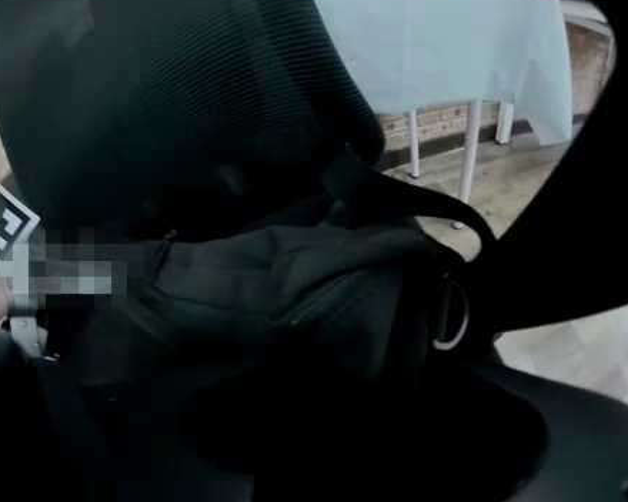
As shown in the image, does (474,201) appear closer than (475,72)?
No

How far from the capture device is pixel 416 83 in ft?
0.81

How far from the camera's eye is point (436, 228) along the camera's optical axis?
724 mm

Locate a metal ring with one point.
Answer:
(450, 311)

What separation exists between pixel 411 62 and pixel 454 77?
0.08 meters

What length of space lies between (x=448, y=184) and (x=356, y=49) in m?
0.79

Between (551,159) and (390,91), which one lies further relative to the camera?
(551,159)

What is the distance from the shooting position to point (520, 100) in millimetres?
230

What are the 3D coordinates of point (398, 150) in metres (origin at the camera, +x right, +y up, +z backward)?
(0.396, 0.493, -0.929)

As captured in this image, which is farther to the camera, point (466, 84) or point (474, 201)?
point (474, 201)

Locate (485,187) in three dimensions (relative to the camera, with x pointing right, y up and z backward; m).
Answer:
(0.706, 0.272, -0.700)

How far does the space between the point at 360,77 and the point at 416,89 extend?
0.296ft

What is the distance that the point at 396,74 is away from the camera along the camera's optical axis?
0.782ft

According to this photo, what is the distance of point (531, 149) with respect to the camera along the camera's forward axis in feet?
2.32

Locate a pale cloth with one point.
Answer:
(458, 32)

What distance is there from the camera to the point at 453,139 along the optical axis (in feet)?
2.85

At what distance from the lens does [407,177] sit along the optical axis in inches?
35.73

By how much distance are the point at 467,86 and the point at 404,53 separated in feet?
0.42

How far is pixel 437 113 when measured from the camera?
0.79m
